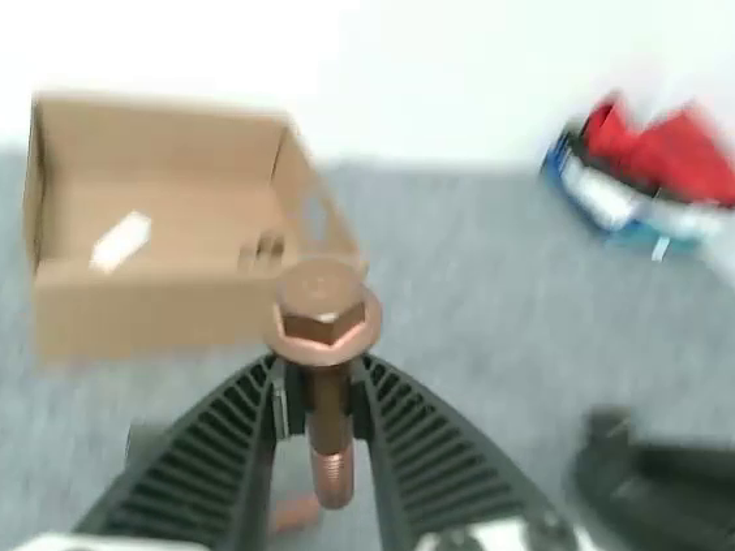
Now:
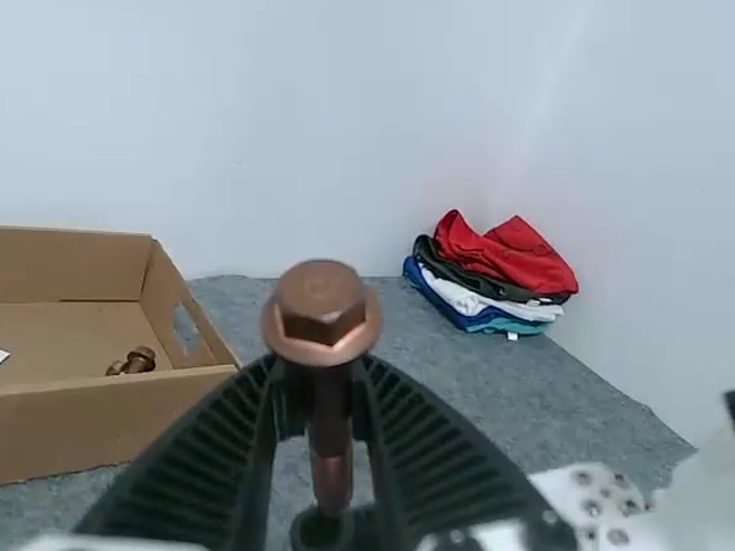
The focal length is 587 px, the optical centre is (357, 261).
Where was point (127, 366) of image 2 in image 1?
[259, 247]
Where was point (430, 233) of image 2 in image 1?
[580, 124]
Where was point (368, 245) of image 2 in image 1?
[507, 135]
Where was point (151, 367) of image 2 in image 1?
[281, 250]
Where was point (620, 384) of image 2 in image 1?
out of view
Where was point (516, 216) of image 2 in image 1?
[687, 111]
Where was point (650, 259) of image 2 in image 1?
out of view
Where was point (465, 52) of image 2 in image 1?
out of view
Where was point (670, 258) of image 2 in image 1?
out of view
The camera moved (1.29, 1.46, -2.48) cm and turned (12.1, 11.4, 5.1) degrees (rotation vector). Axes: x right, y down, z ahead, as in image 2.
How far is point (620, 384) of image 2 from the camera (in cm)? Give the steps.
Same point in image 1: out of view, so can't triangulate
Depth by eye ~ 73.9 cm
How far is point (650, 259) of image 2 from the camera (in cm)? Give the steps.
Same point in image 1: out of view, so can't triangulate
Depth by eye ~ 71.4 cm
